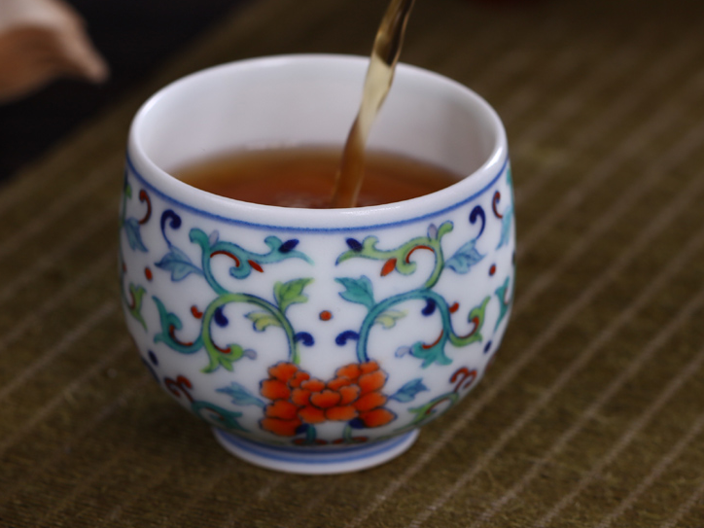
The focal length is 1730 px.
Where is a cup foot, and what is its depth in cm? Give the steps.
Position in the image: (316, 455)
Opposite edges: (219, 441), (411, 445)
Size in pixels = √((411 - 219)² + (445 - 441)²) = 192 px
Real size ≈ 3.6 cm
Distance from the camera = focal length × real size / size in pixels = 1730 × 3.6 / 192 = 32.4 cm
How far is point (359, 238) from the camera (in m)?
0.284
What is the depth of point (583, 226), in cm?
40.6
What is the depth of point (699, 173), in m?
0.426
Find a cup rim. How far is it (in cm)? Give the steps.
Position in the image: (307, 214)
Opposite edges: (126, 161), (506, 167)
Size in pixels = √((506 - 126)² + (167 - 161)²) = 380 px
Real size ≈ 6.3 cm
Distance from the camera = focal length × real size / size in pixels = 1730 × 6.3 / 380 = 28.7 cm
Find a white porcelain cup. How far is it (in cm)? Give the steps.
Position in the image: (315, 277)
Opposite edges: (236, 64), (391, 455)
Size in pixels = √((391 - 236)² + (455 - 64)²) = 421 px
Real size ≈ 7.2 cm
Distance from the camera = focal length × real size / size in pixels = 1730 × 7.2 / 421 = 29.6 cm
